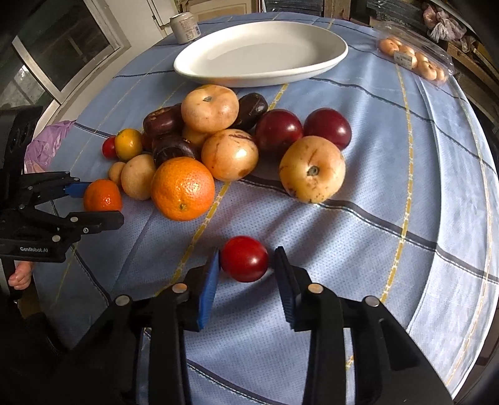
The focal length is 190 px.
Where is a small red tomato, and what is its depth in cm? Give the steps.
Position in the image: (243, 256)
Edges: (226, 243), (263, 274)
Size in pixels = √((263 − 226)² + (274 − 243)²) = 48 px
Physical size ≈ 2.9 cm
Depth = focal length × physical size / size in pixels = 190 × 2.9 / 48 = 11.5 cm
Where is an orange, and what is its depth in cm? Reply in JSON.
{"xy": [182, 186], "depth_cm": 11.7}
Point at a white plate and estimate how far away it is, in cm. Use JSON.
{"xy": [264, 52], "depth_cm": 22.7}
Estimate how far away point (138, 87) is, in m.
0.278
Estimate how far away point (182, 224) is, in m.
0.151
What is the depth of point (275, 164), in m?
0.152
